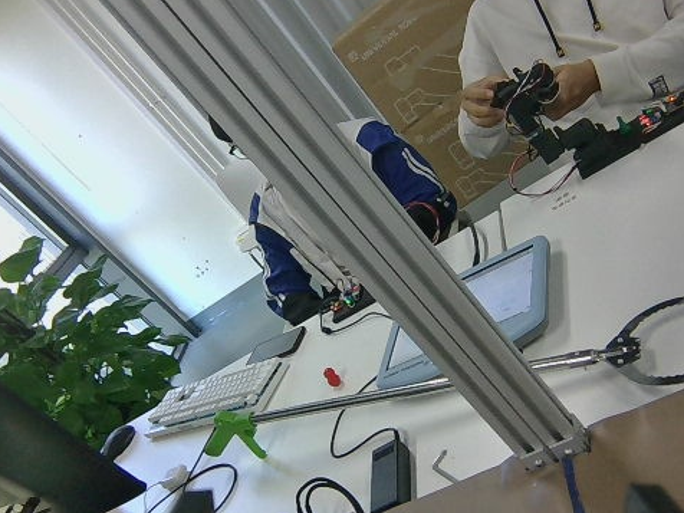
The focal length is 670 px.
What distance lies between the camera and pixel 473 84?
58.05 inches

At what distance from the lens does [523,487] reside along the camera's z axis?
2.077 ft

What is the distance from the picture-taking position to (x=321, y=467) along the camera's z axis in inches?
39.90

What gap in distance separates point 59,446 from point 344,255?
2.240 feet

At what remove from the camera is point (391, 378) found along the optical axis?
1.01 meters

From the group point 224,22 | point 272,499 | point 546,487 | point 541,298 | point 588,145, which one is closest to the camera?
point 224,22

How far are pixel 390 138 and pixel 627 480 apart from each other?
117.9 centimetres

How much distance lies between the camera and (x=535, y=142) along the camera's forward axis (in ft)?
3.77

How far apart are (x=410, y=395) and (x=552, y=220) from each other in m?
0.40

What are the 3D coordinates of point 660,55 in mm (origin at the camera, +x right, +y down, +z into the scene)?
(608, -385, 1257)

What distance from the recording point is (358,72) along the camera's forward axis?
2.91m

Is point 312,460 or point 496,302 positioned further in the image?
point 312,460

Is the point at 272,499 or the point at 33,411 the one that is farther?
the point at 272,499

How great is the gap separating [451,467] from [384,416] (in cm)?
19.5

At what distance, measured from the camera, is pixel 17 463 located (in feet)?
3.38

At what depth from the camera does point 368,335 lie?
1.22 m

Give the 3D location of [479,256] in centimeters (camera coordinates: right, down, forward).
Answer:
(23.8, 0.0, 115.0)

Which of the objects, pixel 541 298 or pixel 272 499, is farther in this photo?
pixel 272 499

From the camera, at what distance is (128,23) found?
17.93 inches

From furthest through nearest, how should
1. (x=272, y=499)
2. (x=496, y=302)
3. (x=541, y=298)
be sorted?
(x=272, y=499), (x=496, y=302), (x=541, y=298)

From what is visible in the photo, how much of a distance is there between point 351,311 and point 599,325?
1.911 feet

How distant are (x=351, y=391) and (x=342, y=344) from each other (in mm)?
157

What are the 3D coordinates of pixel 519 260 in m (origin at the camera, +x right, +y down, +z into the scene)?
(0.271, 0.007, 1.013)
